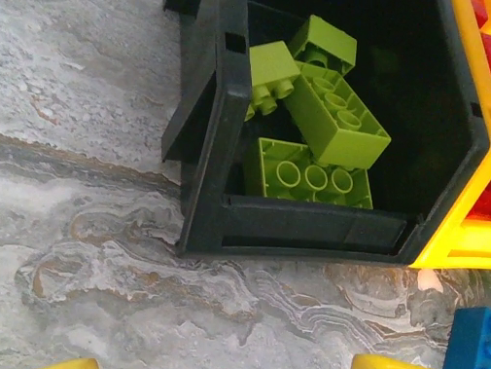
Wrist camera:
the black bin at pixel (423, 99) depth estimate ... 17.4 cm
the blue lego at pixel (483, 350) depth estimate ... 21.0 cm
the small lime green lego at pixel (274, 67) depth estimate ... 18.1 cm
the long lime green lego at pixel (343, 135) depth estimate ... 17.1 cm
